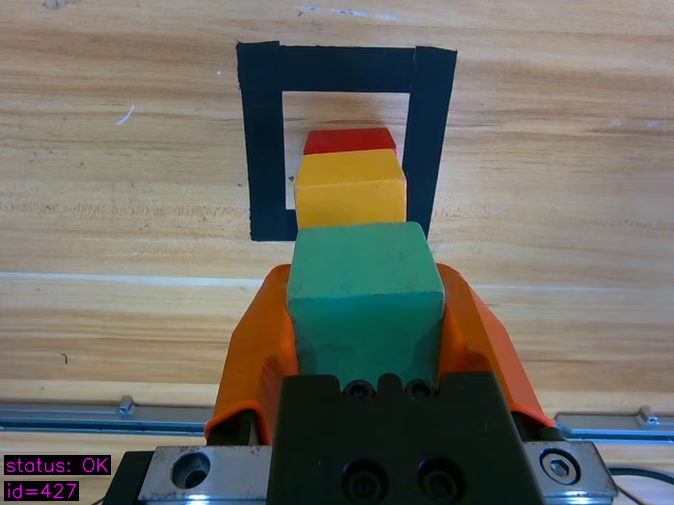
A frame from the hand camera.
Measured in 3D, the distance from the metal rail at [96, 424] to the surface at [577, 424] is 14.1 inches.
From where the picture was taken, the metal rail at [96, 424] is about 11.8 inches away.
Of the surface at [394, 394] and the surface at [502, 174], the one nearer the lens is the surface at [394, 394].
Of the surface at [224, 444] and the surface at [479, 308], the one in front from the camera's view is the surface at [224, 444].
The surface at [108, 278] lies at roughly 10.0 inches from the camera.
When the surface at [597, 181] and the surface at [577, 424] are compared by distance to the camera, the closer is the surface at [597, 181].
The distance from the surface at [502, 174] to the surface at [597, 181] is 2.1 inches.
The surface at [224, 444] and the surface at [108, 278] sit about 8.3 inches from each other.
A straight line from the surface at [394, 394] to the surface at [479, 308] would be 1.7 inches long.
